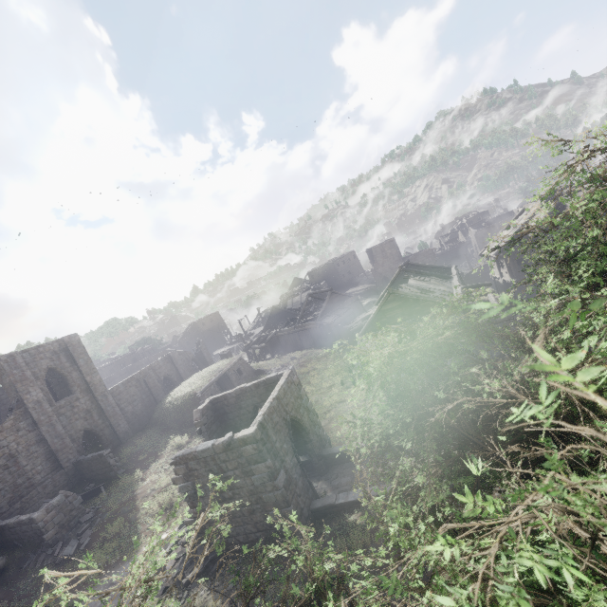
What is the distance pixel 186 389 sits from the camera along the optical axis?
28969mm

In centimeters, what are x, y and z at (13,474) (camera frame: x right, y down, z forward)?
(-1962, 1159, 2055)

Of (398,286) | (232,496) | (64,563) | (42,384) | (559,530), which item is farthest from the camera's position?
(398,286)

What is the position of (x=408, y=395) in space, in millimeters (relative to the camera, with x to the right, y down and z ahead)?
(1423, 1256, 4121)

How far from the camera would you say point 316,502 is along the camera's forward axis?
1308 centimetres

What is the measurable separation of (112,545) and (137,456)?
8.99 metres

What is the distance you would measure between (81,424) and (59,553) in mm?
10845

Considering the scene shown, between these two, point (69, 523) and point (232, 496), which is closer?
point (232, 496)

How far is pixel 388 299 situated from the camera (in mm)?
25984

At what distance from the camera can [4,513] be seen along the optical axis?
761 inches

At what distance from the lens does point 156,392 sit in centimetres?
3266

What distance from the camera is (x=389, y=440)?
13.0ft

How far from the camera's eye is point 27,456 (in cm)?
2153

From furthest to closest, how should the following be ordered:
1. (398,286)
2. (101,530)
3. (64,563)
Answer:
1. (398,286)
2. (101,530)
3. (64,563)

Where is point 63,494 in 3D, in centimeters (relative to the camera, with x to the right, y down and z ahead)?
(-1409, 1120, 1778)

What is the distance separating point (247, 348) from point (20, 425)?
29640 mm

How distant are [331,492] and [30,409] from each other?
908 inches

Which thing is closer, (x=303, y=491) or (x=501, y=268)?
(x=303, y=491)

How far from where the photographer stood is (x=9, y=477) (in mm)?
20297

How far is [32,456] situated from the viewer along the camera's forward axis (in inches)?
857

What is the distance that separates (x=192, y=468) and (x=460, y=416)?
12184 mm

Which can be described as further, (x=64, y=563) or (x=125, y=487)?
(x=125, y=487)

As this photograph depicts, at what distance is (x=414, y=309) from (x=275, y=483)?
18475 millimetres
